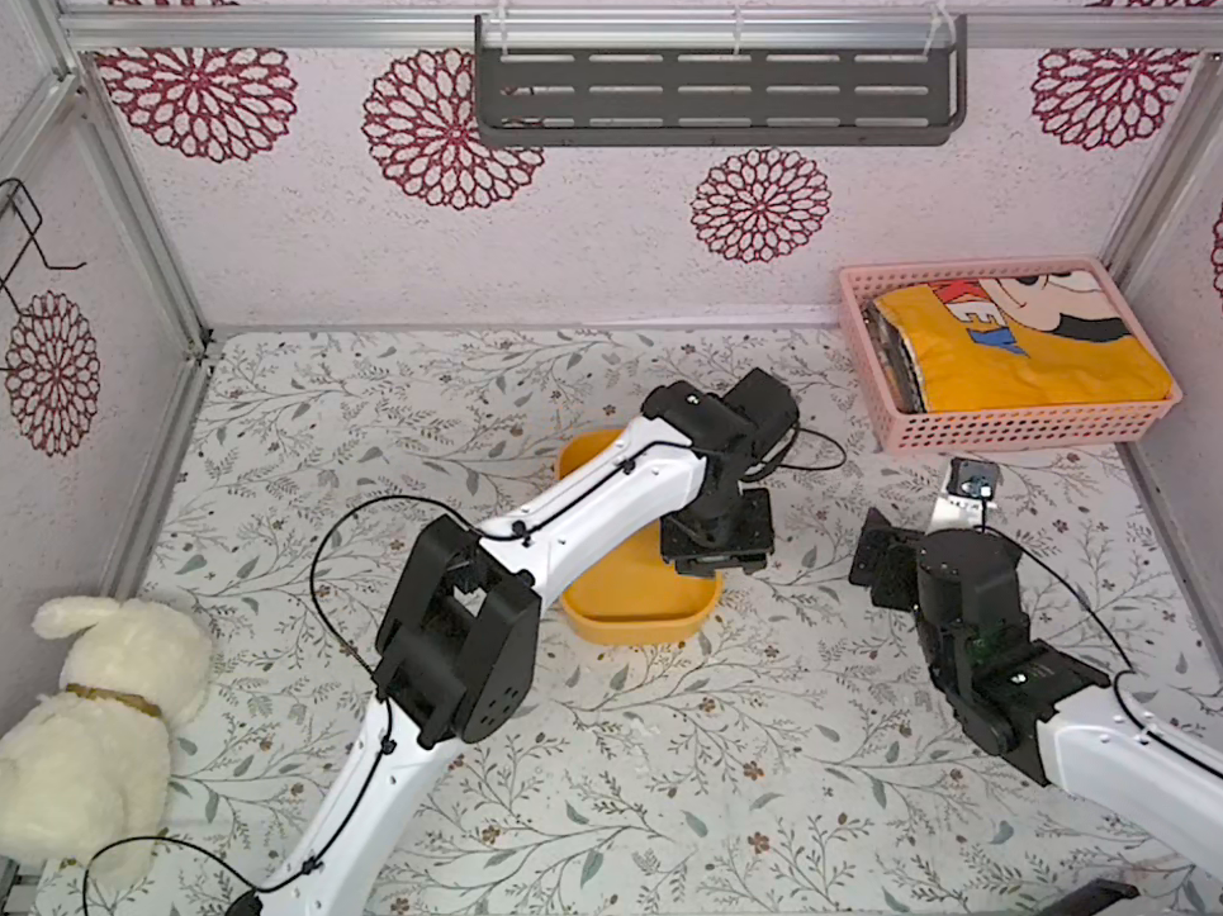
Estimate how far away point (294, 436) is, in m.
1.136
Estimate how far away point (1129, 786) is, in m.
0.553
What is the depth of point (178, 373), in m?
1.268
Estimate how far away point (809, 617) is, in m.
0.979
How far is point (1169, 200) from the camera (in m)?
1.095
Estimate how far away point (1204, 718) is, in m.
0.910
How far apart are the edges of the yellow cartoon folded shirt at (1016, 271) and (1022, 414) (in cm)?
22.1
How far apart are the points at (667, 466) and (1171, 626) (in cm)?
64.6
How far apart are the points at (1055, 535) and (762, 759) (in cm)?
43.0
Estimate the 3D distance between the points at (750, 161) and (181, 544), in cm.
78.0
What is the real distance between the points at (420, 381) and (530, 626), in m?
0.666
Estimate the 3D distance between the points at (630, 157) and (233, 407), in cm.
57.5
